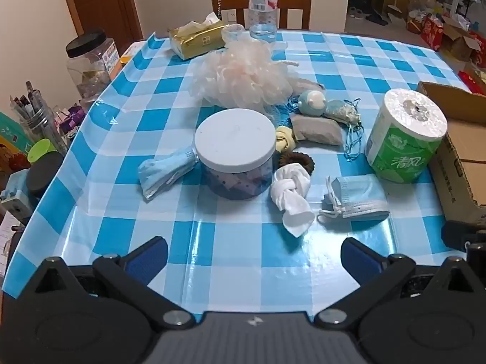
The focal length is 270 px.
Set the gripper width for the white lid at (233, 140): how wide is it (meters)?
around 0.097 meters
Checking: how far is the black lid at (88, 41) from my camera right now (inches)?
around 15.6 inches
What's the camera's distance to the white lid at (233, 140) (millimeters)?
around 310 millimeters
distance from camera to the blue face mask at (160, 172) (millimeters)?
around 335 millimeters
